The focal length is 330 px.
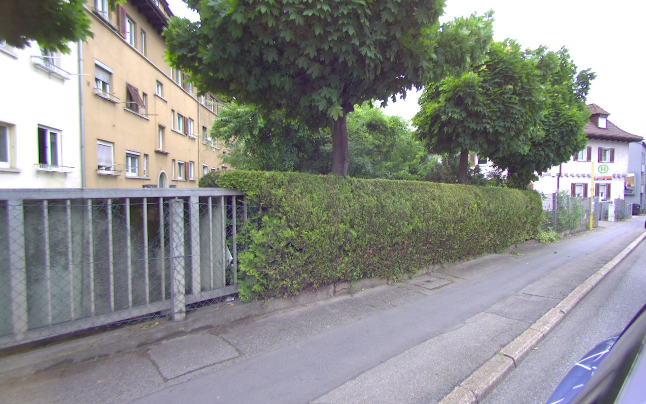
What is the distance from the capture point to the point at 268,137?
12.9m

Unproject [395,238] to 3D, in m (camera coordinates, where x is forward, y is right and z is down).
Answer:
(5.22, 1.20, 0.61)

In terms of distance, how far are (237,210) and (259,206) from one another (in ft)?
0.80

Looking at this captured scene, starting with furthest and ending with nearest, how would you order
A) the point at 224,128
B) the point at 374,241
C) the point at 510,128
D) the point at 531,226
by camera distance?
the point at 224,128
the point at 531,226
the point at 510,128
the point at 374,241

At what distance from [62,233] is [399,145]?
38.5 ft

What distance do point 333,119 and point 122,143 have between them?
13438mm

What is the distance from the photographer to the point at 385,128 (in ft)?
41.9

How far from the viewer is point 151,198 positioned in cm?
316

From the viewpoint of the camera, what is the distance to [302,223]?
392 cm

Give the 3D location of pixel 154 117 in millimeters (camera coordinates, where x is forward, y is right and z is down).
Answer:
(17937, -8806, -4167)

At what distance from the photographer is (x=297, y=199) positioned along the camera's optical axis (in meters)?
3.90

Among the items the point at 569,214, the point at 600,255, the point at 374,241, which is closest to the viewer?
the point at 374,241

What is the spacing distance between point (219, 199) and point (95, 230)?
1148 mm

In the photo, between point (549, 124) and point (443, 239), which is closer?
point (443, 239)

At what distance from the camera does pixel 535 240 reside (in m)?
10.6

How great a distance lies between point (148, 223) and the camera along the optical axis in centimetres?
301

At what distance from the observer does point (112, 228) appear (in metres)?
2.90

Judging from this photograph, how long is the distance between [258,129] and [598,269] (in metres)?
9.89

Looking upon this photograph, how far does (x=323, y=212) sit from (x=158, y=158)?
17.0m

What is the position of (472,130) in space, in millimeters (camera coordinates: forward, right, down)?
(7164, 3302, -1396)

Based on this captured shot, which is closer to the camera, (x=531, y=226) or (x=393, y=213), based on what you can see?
(x=393, y=213)

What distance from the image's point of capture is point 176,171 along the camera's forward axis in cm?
2107

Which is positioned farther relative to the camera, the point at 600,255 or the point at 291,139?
the point at 291,139
